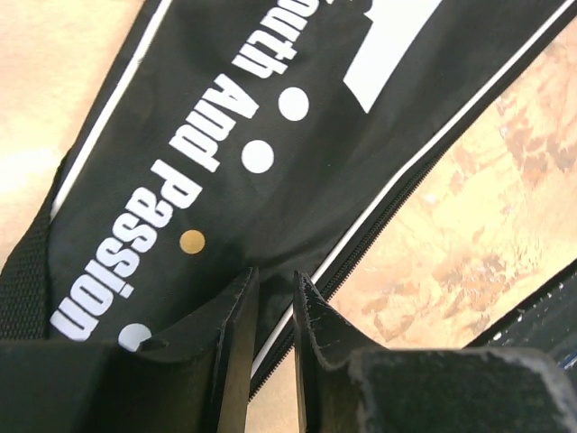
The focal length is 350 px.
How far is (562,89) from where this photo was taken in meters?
0.25

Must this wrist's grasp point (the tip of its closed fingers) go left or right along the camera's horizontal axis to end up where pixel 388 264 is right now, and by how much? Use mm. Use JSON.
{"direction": "right", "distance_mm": 64}

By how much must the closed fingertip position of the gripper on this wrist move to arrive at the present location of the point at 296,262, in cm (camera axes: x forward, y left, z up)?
(2.7, -0.9, 0.3)

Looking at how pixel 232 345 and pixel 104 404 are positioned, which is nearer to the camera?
pixel 104 404

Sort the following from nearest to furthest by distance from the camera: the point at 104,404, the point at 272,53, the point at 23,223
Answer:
the point at 104,404 < the point at 23,223 < the point at 272,53

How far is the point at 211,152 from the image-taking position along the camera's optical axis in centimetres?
15.6

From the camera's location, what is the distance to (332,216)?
0.591 feet

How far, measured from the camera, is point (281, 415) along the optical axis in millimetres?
193

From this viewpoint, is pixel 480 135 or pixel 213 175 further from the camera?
pixel 480 135

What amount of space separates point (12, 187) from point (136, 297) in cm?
6.5

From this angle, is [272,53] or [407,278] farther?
[407,278]

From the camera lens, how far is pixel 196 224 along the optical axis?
15.6cm

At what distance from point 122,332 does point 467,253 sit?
207 millimetres

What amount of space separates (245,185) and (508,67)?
187 mm

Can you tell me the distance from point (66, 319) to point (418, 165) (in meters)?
0.19

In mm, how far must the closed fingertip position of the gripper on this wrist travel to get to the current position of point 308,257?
34

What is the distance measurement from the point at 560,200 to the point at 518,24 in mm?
131

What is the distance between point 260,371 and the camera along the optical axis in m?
0.17

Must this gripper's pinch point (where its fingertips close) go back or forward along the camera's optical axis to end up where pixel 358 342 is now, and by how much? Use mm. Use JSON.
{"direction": "back", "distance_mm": 71}

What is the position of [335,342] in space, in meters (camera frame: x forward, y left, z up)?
(0.076, -0.009, -0.027)

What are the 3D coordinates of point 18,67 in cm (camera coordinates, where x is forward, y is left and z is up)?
(13.7, 10.8, 6.0)

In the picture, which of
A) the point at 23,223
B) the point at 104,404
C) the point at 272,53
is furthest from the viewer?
the point at 272,53

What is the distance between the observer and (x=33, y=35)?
138mm

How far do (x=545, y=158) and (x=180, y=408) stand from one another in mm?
290

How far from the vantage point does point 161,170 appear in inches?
5.93

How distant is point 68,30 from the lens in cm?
14.2

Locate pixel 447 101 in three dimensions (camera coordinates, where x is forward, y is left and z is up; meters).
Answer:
(0.205, -0.090, 0.069)
